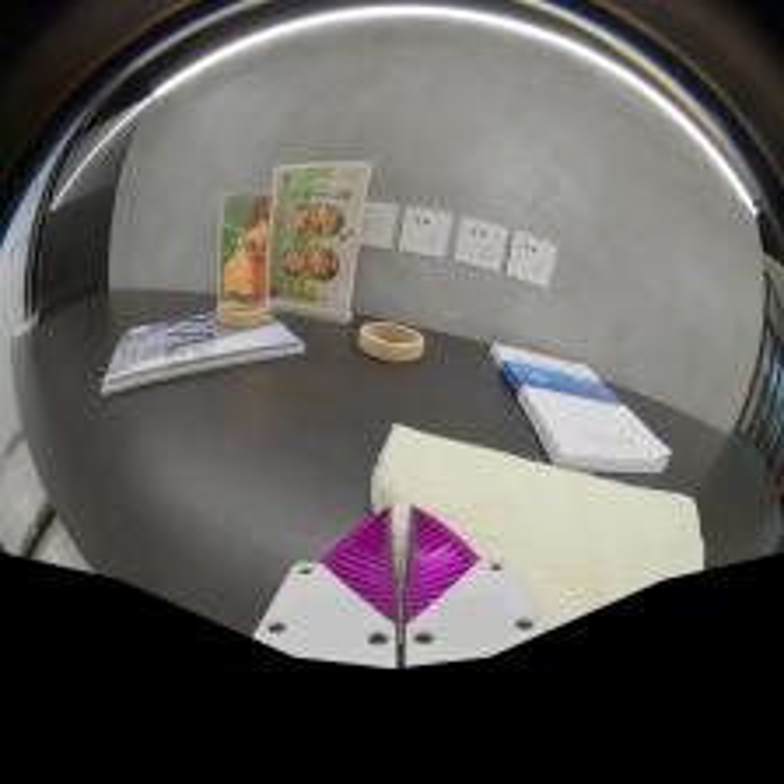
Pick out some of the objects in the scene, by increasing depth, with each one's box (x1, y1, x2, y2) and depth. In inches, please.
white blue book: [490, 346, 672, 472], 12.7 in
magazine: [102, 312, 304, 396], 12.8 in
beige tape roll: [357, 322, 427, 364], 16.9 in
beige tape roll: [217, 301, 273, 329], 17.2 in
magazine: [270, 164, 371, 322], 18.9 in
white wall socket: [508, 231, 556, 287], 19.3 in
white wall socket: [455, 217, 508, 273], 19.7 in
white wall socket: [399, 206, 452, 259], 20.2 in
white wall socket: [360, 203, 399, 248], 20.3 in

